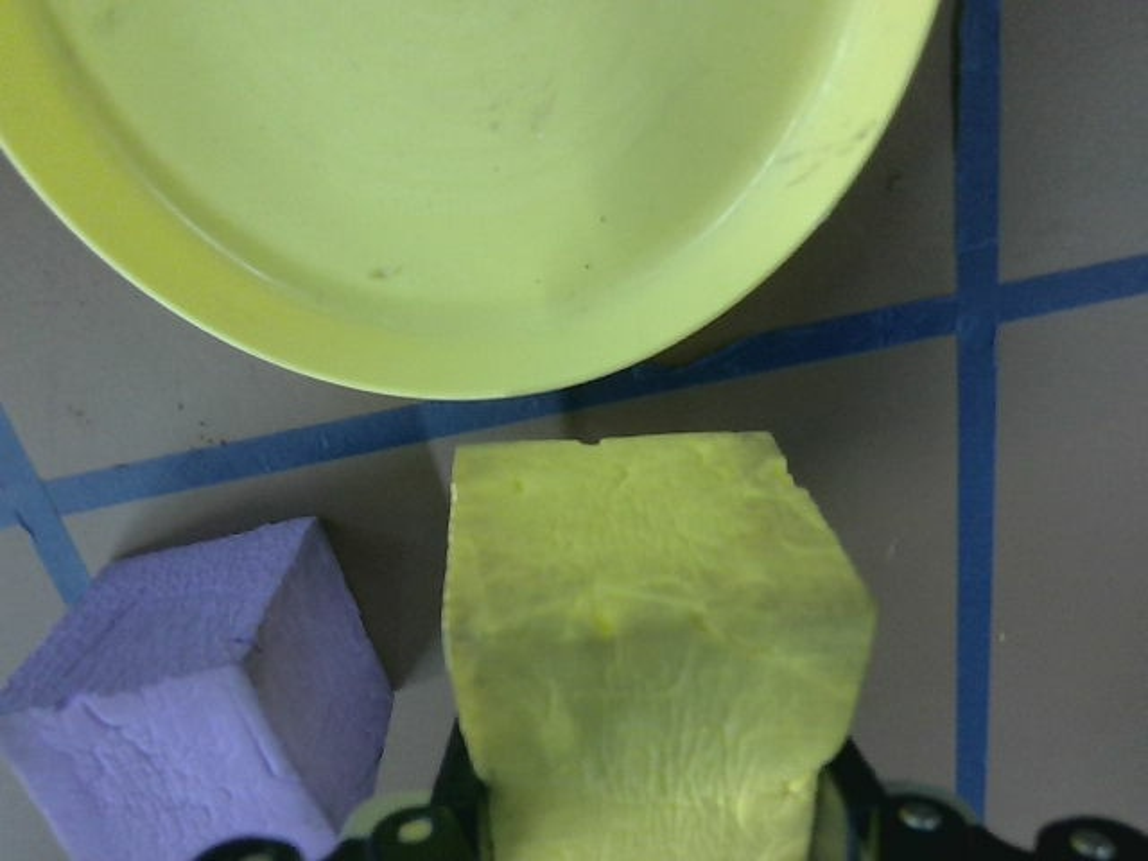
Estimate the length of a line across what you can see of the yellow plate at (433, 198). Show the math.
Physical size ≈ 16.4 cm
Edges: (45, 199), (836, 199)
Apparent size = 836 − 45 = 791 px
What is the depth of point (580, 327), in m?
0.203
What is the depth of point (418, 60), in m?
0.180
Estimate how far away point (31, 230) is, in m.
0.196
